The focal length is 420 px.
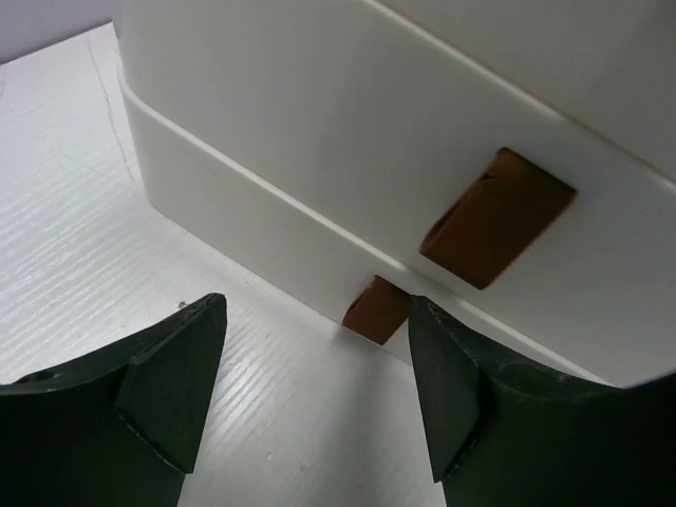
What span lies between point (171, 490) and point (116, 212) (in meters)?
0.149

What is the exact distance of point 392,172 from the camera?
0.117 meters

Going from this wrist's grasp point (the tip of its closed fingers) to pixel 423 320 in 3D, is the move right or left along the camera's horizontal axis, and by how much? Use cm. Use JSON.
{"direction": "right", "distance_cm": 3.3}

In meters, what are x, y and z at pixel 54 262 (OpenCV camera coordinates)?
(-0.127, 0.002, 0.190)

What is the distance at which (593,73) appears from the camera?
0.075 meters

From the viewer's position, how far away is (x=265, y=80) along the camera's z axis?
4.42 inches

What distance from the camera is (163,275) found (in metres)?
0.200

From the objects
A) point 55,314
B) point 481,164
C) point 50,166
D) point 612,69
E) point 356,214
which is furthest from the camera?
point 50,166

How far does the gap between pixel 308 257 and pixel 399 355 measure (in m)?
0.077

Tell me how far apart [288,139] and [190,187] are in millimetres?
67

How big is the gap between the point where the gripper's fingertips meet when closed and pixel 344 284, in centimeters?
3.0

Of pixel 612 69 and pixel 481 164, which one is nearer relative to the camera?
pixel 612 69

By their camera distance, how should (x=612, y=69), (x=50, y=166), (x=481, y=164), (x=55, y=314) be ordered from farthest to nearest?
(x=50, y=166) > (x=55, y=314) > (x=481, y=164) > (x=612, y=69)

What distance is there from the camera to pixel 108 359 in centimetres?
8.6

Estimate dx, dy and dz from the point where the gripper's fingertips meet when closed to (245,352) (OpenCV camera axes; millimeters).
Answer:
(-35, 28, 47)

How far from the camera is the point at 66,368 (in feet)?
0.267

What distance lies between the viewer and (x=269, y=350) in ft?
0.654

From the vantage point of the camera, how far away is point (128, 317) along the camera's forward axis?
18.9 centimetres

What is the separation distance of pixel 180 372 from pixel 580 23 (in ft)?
0.370

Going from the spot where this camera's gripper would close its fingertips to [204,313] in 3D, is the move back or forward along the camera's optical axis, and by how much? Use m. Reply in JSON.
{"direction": "back", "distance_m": 0.024}

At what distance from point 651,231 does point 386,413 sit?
142 mm

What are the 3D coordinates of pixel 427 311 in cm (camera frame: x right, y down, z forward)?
(2.9, 1.6, 12.3)

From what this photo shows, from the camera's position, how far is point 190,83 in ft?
0.420

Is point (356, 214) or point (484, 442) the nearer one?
point (484, 442)

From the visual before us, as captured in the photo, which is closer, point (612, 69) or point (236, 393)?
point (612, 69)

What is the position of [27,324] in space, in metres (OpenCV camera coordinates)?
(-0.131, 0.029, 0.177)

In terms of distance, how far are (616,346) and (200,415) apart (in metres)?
0.135
